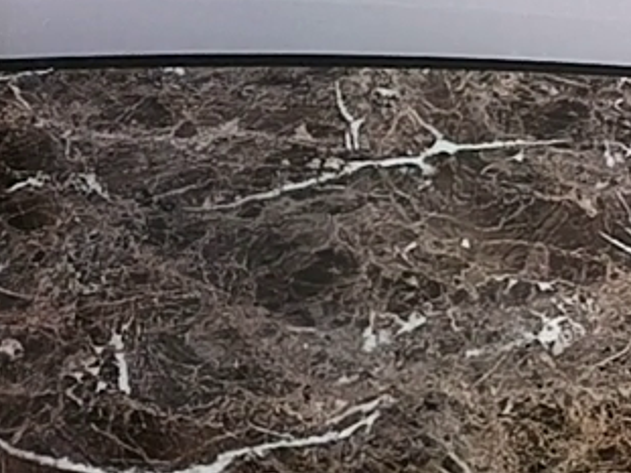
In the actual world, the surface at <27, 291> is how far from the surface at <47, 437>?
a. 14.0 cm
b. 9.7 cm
b. 9.7 cm

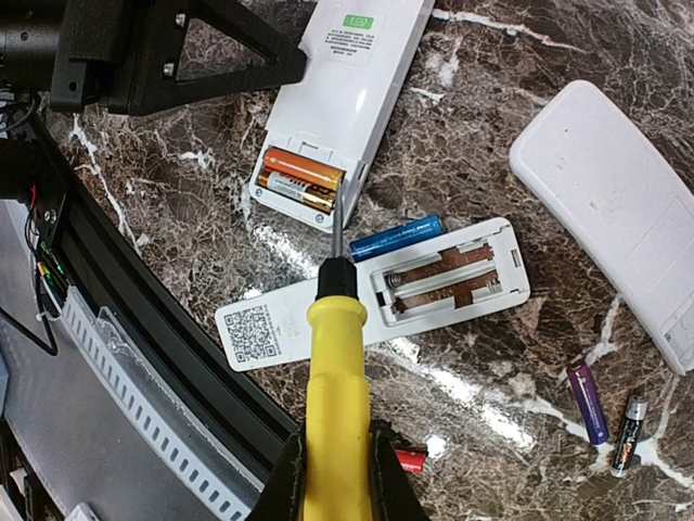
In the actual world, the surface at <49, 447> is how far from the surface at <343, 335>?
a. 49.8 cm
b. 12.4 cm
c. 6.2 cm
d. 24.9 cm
a. 49.8 cm

